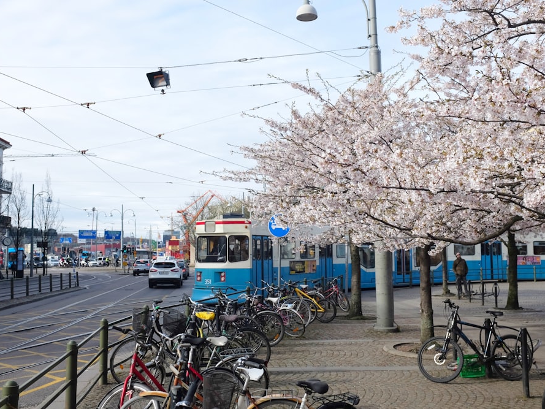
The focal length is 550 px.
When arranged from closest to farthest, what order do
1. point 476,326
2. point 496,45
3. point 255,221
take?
1. point 496,45
2. point 476,326
3. point 255,221

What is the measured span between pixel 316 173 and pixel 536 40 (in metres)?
4.21

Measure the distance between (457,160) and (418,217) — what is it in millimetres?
2451

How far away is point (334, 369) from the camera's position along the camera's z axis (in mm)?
8435

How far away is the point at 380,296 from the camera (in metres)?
12.1

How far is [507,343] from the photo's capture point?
781 cm

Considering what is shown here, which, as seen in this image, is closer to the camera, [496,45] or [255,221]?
[496,45]

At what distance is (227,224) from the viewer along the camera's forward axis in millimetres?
17056

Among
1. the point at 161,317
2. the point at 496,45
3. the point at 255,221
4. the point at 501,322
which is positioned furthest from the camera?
the point at 255,221

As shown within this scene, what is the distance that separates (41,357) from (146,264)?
4290cm

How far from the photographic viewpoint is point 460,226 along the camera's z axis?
9.19m

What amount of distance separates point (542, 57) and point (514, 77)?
424 mm

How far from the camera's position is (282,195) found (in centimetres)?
1206

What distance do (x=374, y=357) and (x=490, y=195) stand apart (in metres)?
4.33

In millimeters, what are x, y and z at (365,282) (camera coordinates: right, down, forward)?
(4335, 3675, 25819)

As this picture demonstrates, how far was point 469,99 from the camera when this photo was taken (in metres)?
6.93

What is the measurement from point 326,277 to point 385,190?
15096 mm

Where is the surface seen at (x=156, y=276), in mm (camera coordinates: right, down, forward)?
(-6572, 4069, 31218)

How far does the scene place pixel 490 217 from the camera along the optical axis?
28.3ft

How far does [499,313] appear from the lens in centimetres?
764

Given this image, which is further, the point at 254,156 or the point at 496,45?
the point at 254,156

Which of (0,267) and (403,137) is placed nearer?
(403,137)

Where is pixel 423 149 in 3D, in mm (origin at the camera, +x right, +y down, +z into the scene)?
(2102, -769, 7690)
